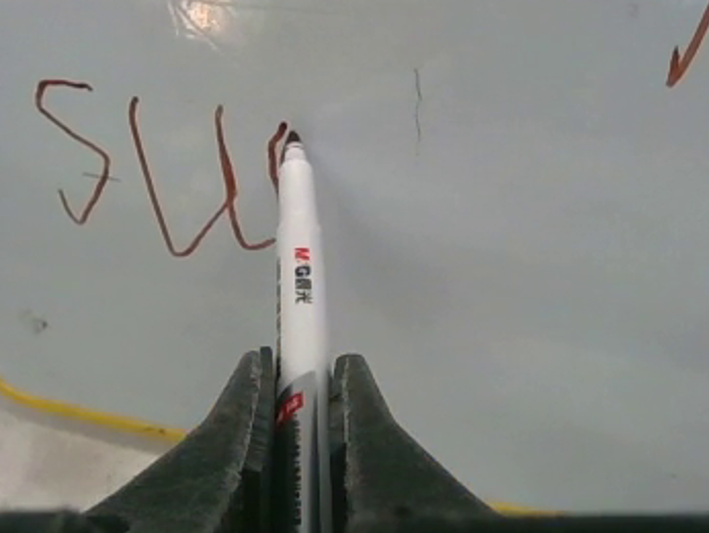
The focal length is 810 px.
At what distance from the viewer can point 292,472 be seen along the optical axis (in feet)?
0.364

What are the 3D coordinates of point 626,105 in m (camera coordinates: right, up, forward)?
(0.060, 0.036, 0.178)

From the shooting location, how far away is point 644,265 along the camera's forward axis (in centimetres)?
20.1

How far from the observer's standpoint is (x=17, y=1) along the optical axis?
0.197m

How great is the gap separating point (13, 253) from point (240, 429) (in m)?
0.170

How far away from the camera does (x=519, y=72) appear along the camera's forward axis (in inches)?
7.06

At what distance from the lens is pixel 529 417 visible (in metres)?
0.240

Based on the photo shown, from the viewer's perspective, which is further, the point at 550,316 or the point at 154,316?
the point at 154,316

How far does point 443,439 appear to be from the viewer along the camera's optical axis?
0.832 ft

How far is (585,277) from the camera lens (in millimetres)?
207

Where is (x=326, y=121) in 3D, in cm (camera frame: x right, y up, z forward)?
(-0.7, 3.5, 19.8)

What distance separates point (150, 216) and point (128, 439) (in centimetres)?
11.5

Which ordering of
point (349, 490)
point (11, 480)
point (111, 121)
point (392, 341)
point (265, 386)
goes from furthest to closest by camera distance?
point (11, 480) > point (392, 341) > point (111, 121) > point (265, 386) > point (349, 490)

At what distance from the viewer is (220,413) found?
0.376 feet

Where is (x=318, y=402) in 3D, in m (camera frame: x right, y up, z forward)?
(-0.006, -0.022, 0.128)

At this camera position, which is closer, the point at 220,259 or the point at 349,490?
the point at 349,490

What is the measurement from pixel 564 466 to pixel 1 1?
206 mm

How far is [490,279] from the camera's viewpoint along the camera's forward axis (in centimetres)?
21.4

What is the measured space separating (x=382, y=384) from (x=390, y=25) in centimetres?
11.1

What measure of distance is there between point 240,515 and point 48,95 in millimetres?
165

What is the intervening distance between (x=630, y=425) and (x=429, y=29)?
0.129 meters

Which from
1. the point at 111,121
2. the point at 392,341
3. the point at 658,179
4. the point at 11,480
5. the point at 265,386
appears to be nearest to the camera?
the point at 265,386

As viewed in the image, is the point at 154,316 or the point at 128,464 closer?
the point at 154,316
